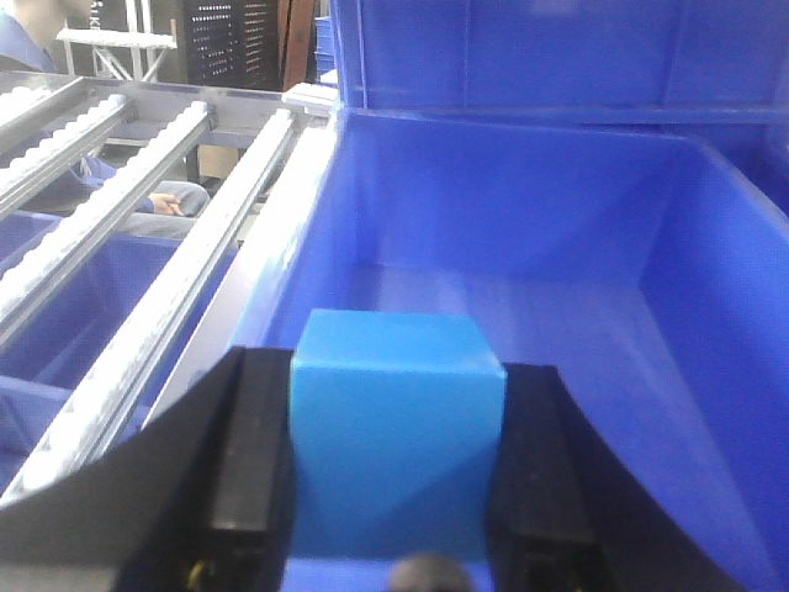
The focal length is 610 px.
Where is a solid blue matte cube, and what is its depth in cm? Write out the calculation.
Position in the image: (398, 394)
Opposite edges: (291, 432), (497, 441)
Size in the image = √((497 - 291)² + (441 - 432)²) = 206 px
Real size ≈ 3.2 cm
Depth = focal length × real size / size in the image = 610 × 3.2 / 206 = 9.5 cm
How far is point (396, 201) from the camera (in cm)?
62.6
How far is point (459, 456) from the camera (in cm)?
9.6
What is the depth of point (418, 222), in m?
0.64
